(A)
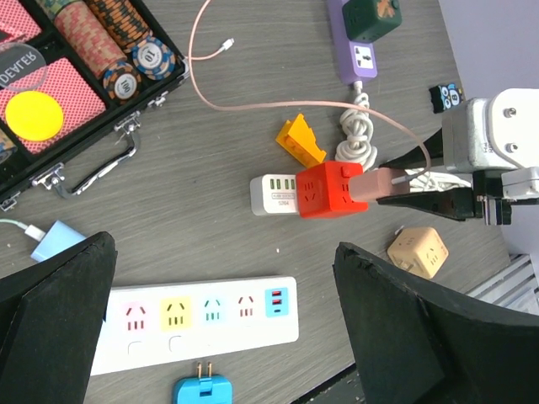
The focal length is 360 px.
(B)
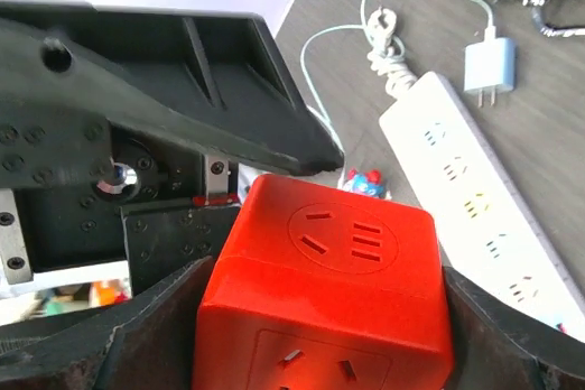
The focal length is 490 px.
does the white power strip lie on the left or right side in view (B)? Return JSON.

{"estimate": "right"}

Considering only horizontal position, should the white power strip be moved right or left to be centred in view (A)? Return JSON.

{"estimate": "right"}

